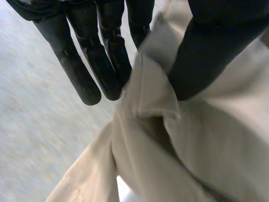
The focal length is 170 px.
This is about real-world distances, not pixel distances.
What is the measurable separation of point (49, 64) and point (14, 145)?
0.949ft

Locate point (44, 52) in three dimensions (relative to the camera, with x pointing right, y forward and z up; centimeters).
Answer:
(-32.3, 58.4, 17.8)

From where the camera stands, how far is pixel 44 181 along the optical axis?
1.743 ft

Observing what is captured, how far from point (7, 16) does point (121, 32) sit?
403mm

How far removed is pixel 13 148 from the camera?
516 mm

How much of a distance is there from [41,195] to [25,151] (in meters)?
0.149

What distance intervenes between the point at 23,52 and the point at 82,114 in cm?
29.3

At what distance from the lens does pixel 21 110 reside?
0.538 metres

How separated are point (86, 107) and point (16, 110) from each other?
0.727 ft

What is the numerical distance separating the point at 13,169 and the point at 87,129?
0.822ft

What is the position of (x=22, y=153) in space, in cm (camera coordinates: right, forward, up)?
(-35.8, 52.3, -16.5)

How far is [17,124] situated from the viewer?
1.734 feet

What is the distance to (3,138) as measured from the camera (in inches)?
20.18

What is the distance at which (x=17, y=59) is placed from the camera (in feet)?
1.817

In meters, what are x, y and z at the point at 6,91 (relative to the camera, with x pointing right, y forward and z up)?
(-0.419, 0.531, 0.035)

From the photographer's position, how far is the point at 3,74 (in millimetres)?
535

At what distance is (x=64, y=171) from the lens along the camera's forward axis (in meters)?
0.554

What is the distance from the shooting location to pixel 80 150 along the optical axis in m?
0.578
